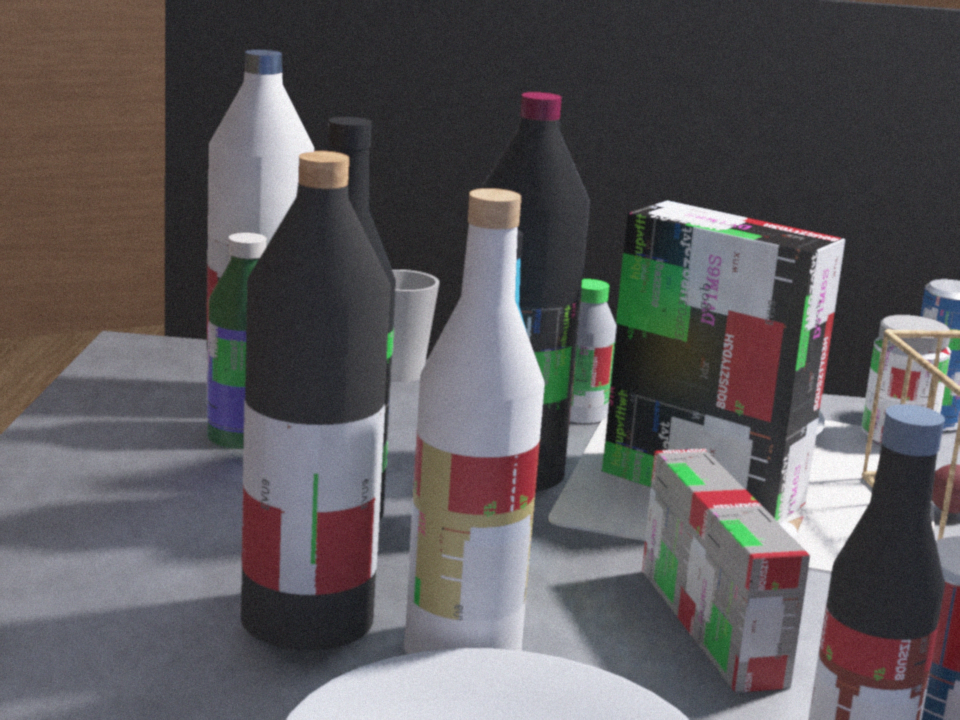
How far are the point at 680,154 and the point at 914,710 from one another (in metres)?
0.990

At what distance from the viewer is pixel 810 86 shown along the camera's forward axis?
5.646ft

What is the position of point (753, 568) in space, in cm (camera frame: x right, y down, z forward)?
(16.7, 12.7, 96.7)

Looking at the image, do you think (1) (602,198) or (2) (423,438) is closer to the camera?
(2) (423,438)

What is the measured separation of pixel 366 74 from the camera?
5.751ft

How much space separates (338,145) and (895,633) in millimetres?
512

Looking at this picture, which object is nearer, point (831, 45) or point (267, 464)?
point (267, 464)

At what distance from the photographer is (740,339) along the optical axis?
3.970 feet

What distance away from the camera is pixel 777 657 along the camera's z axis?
0.995 metres

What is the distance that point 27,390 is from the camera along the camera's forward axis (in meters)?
3.530

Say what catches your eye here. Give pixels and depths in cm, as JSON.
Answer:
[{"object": "box", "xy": [721, 348], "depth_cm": 122.1}]

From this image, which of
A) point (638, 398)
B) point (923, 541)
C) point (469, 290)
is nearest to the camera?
point (923, 541)

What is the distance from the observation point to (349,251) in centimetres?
94.6

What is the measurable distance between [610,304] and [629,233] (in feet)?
1.883

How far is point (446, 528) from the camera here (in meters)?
0.962

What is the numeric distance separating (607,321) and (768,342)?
22.8cm

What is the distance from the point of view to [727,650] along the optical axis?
1.005m

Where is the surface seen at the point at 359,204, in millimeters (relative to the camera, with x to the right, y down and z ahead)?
(-85, -110, 1122)
